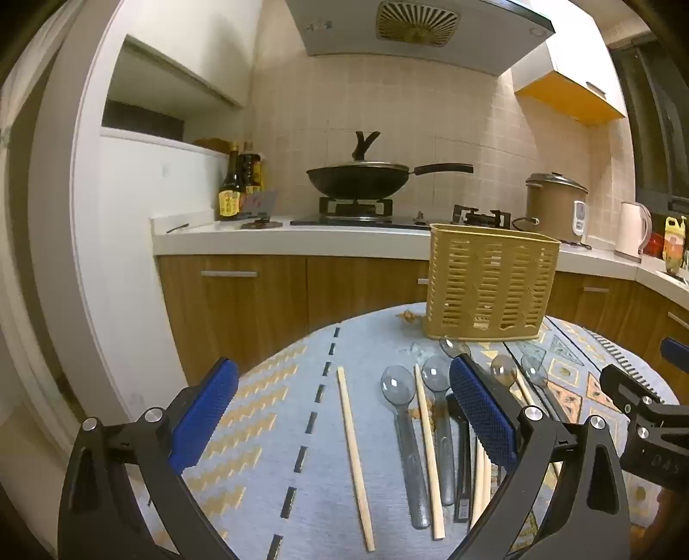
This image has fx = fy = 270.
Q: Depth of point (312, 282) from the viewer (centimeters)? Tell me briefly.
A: Maybe 54.9 centimeters.
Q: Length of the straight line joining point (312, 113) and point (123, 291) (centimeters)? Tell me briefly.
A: Just about 95.4 centimeters.
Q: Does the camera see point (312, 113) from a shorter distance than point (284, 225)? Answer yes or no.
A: no
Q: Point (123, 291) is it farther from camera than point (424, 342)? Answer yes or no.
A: yes
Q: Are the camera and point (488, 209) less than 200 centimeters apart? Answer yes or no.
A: yes
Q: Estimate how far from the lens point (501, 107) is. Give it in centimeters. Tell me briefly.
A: About 85.2 centimeters.
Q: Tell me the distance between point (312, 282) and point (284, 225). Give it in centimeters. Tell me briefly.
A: Best guess: 15.0 centimeters.
